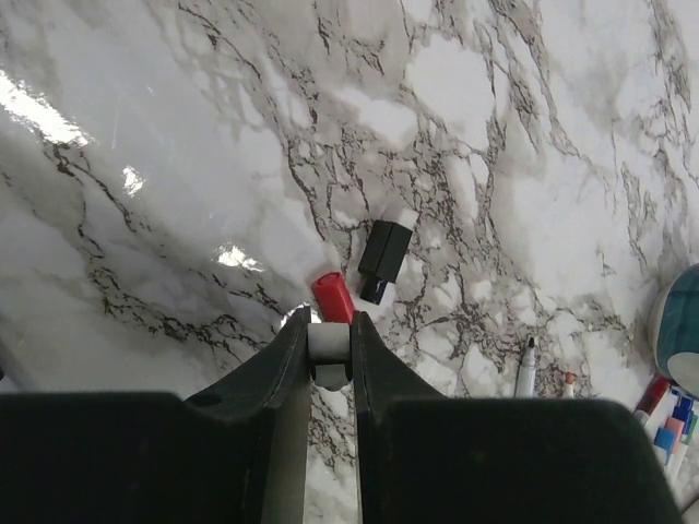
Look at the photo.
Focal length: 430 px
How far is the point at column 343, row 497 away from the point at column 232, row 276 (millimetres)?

117

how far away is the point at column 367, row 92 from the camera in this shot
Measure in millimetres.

166

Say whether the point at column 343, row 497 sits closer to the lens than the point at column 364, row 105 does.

no

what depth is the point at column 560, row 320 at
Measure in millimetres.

267

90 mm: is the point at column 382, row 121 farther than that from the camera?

yes

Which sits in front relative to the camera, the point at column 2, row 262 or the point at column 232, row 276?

point at column 2, row 262

